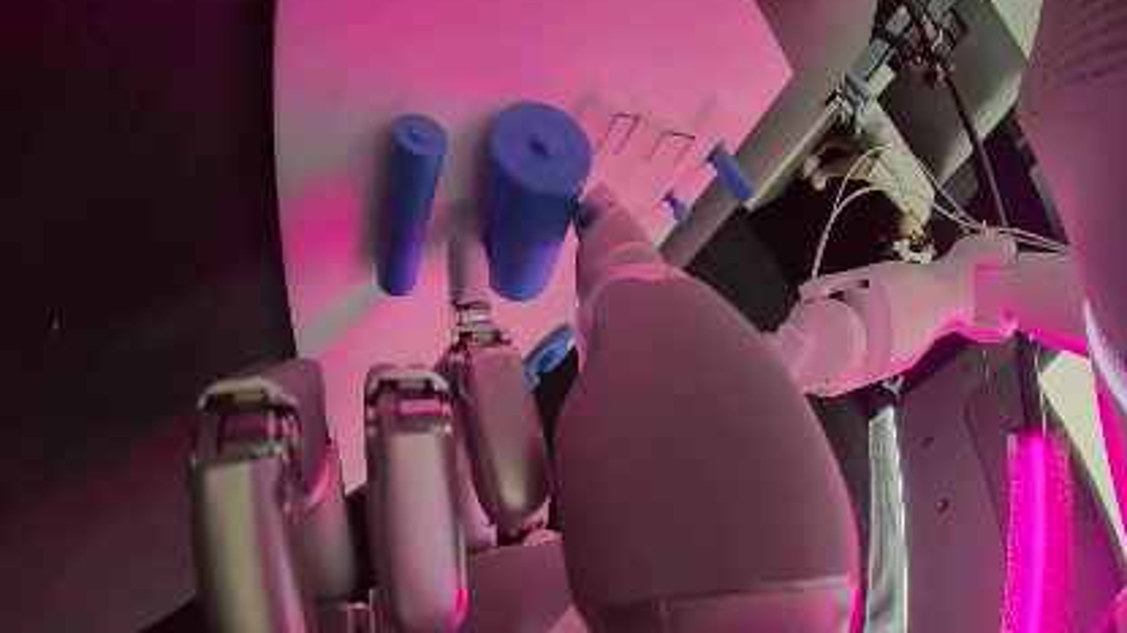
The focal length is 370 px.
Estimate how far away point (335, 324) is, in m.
0.123
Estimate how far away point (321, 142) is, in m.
0.073
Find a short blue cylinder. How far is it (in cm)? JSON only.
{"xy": [416, 145], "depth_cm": 7.8}
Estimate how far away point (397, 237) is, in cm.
9.5
